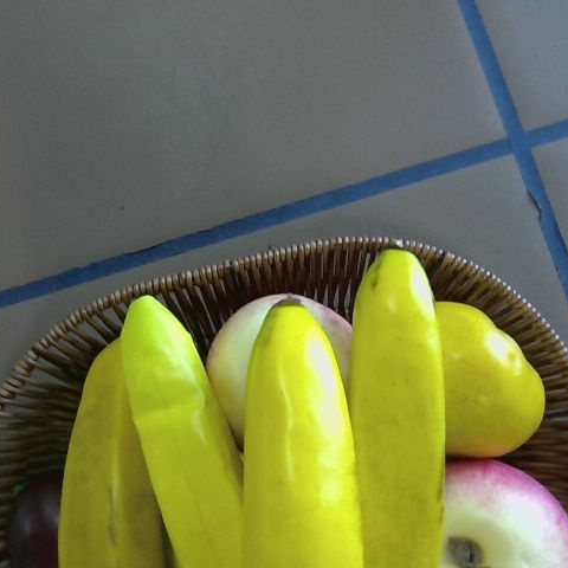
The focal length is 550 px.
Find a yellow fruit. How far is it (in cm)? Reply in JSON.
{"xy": [494, 389], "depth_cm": 22.8}
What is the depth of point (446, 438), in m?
0.243
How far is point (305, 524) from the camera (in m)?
0.183
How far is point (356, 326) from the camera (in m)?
0.221
